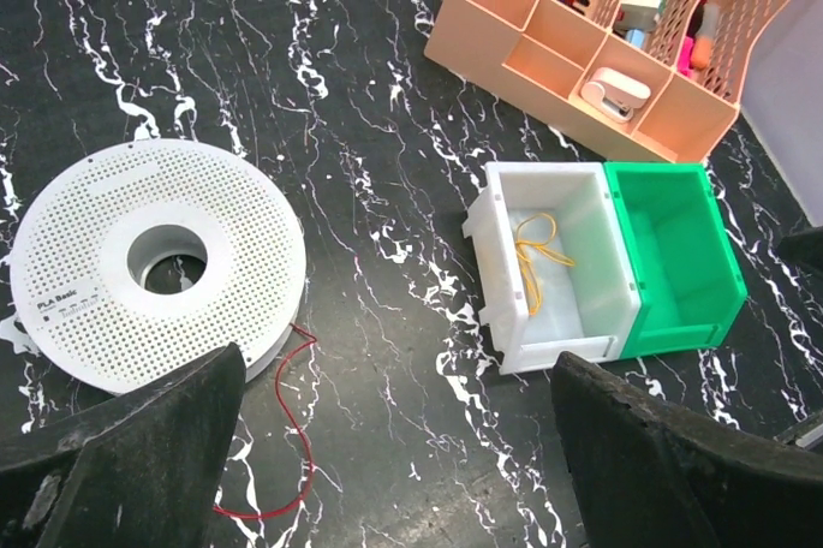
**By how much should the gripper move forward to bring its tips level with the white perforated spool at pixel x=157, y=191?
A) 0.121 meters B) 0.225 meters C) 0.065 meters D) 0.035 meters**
B) 0.225 meters

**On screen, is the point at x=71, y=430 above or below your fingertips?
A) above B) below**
B) below

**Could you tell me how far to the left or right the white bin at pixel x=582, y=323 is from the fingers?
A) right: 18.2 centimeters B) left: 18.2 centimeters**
A) right: 18.2 centimeters

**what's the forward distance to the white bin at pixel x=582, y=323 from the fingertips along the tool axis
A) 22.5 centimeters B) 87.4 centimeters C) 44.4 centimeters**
A) 22.5 centimeters

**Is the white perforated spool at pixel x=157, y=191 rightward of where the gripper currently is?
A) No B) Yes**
A) No

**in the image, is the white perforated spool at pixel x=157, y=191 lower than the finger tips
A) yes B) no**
B) no

